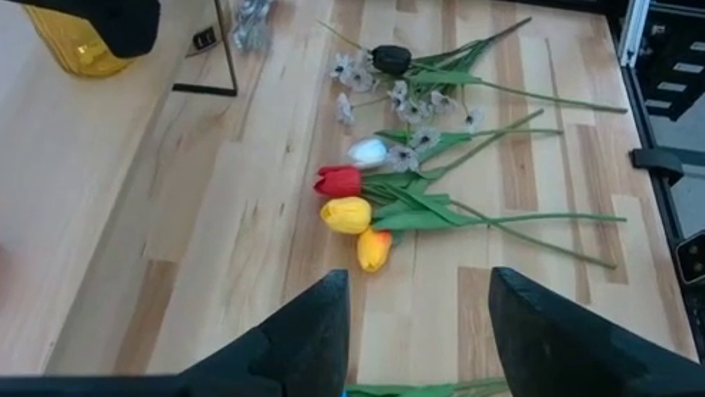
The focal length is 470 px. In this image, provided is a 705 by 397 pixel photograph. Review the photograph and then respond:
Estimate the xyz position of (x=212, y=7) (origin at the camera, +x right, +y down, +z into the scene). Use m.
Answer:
(-0.172, -0.235, 0.590)

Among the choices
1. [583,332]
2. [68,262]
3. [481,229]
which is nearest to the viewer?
[583,332]

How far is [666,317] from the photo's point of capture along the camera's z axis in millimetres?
435

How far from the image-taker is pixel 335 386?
85 mm

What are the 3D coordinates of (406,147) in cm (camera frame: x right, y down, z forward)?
(5.6, -5.3, 48.3)

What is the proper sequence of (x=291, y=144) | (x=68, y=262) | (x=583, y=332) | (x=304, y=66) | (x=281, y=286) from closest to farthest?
(x=583, y=332) < (x=68, y=262) < (x=281, y=286) < (x=291, y=144) < (x=304, y=66)

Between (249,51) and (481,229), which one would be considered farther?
(249,51)

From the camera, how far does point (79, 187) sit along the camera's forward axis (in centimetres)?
31.4

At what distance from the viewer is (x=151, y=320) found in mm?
417

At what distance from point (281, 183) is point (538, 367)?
17.21 inches

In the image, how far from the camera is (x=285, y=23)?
0.638 meters

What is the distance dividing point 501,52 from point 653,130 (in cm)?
22.4

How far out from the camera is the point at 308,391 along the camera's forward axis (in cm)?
6.7

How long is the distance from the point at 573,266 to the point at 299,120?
0.340m

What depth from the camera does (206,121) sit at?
54.0 cm

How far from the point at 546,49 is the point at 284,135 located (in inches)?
15.29

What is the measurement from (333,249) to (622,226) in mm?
316

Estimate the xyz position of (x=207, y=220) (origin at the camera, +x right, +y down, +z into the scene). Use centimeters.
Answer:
(-14.3, 2.2, 47.1)

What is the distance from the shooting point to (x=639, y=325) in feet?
1.410

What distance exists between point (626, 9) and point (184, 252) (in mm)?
680

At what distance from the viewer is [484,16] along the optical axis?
670 mm

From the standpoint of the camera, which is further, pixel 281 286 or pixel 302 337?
pixel 281 286

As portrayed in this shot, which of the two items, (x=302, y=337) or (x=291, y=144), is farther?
(x=291, y=144)
